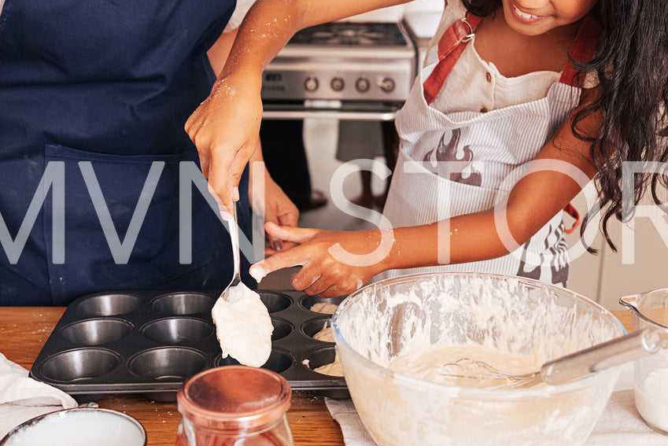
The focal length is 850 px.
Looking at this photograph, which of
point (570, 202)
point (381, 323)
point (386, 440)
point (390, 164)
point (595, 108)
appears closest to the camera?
point (386, 440)

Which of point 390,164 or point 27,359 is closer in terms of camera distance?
point 27,359

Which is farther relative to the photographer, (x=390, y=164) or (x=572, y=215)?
(x=390, y=164)

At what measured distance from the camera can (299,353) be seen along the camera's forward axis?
99 centimetres

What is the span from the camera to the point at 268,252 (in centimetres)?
150

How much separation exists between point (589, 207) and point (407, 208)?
68cm

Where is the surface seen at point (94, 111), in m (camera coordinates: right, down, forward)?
(-0.37, -0.17, 1.31)

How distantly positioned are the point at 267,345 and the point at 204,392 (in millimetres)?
245

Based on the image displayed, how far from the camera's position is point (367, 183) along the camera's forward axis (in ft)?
8.45

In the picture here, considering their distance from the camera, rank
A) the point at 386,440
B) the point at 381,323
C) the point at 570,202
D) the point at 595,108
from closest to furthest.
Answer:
1. the point at 386,440
2. the point at 381,323
3. the point at 595,108
4. the point at 570,202

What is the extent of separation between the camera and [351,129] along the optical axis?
2.49 meters

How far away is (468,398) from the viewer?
713 millimetres

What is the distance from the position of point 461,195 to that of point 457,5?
1.04 feet

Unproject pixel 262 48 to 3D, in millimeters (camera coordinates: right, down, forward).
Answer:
(-101, -246, 1197)

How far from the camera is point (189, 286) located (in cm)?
145

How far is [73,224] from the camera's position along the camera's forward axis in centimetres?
131

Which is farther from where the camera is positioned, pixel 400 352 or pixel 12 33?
pixel 12 33

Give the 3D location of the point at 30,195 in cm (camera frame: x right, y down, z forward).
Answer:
(-47, -4, 131)

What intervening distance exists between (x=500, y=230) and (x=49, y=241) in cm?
68

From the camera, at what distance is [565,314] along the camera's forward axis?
3.02ft

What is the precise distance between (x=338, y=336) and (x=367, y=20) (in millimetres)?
2279

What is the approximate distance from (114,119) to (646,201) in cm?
161

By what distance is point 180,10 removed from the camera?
1.35 meters
